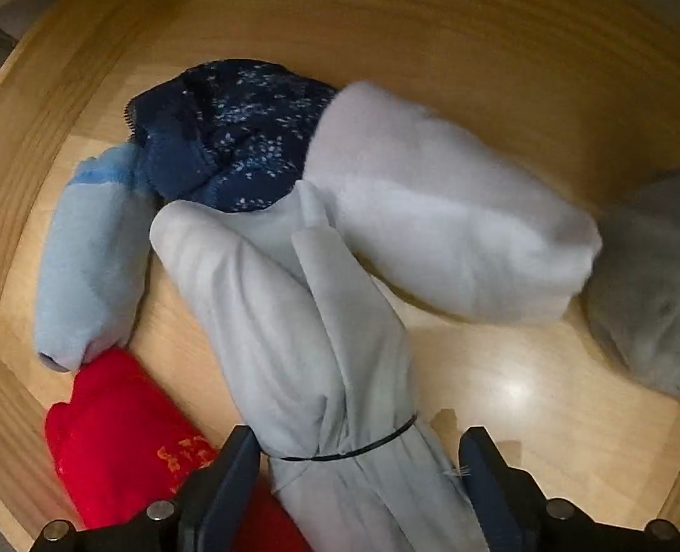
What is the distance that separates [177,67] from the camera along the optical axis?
0.490ft

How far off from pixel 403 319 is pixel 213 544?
8.2cm

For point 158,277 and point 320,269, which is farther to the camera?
point 158,277

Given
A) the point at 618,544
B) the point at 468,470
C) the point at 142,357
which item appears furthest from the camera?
the point at 142,357

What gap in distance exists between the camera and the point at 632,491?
0.087 meters

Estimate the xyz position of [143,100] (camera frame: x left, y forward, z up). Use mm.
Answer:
(73, 118, 67)

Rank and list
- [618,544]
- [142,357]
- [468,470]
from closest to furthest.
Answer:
[618,544]
[468,470]
[142,357]

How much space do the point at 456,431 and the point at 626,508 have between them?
7.5 cm

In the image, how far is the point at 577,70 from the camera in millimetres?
116

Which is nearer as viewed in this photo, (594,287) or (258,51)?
(594,287)

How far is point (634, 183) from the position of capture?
4.23 inches

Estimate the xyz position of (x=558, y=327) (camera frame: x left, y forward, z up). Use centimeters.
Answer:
(-6.8, 10.4, -1.4)

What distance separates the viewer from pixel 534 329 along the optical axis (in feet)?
0.345

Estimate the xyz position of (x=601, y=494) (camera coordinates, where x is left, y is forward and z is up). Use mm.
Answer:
(-89, 90, -70)

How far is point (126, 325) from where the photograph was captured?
0.130 m

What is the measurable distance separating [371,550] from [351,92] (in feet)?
0.415

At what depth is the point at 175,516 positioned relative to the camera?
0.062m

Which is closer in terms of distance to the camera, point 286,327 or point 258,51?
point 286,327

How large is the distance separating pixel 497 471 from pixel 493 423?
0.096 ft

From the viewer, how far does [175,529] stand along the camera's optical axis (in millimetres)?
60

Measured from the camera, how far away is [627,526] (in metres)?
0.085

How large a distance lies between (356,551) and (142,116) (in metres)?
0.156
